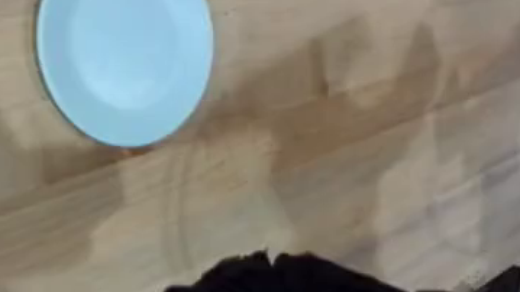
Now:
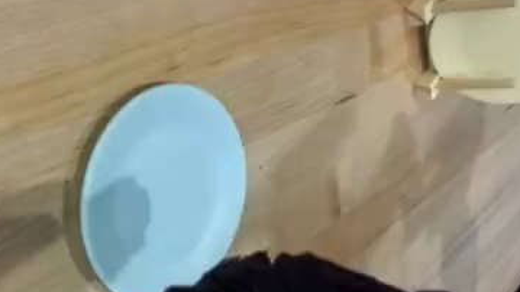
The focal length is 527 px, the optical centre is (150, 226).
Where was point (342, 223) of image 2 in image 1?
[330, 104]
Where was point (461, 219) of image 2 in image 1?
[498, 144]
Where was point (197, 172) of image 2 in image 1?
out of view
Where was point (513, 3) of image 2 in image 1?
out of view
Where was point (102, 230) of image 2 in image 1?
[39, 24]
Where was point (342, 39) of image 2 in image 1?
out of view
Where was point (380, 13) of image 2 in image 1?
out of view
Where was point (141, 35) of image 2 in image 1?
out of view
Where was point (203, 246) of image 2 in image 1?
[154, 74]
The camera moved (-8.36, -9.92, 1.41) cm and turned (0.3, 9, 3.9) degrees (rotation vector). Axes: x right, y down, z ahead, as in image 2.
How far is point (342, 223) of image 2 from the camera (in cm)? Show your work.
In image 1: (330, 104)
Lens distortion: small
Without the rotation = (330, 104) rotated by (-0.3, -9, -3.9) degrees = (233, 103)
Parallax in y = 103 - 223 = -120 px
Pixels from centre = 103 - 226 = -123 px
Depth = (focal length * move down - pixels from centre * move ahead) / parallax = (527 * (-9.92) - (-123) * 1.41) / (-120) = (-5227.84 - (-173.43)) / (-120) = -5054.41 / (-120) = 42.1 cm
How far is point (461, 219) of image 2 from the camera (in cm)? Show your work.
In image 1: (498, 144)
Lens distortion: small
Without the rotation = (498, 144) rotated by (-0.3, -9, -3.9) degrees = (384, 135)
Parallax in y = 135 - 219 = -84 px
Pixels from centre = 135 - 226 = -91 px
Depth = (focal length * move down - pixels from centre * move ahead) / parallax = (527 * (-9.92) - (-91) * 1.41) / (-84) = (-5227.84 - (-128.31)) / (-84) = -5099.53 / (-84) = 60.7 cm
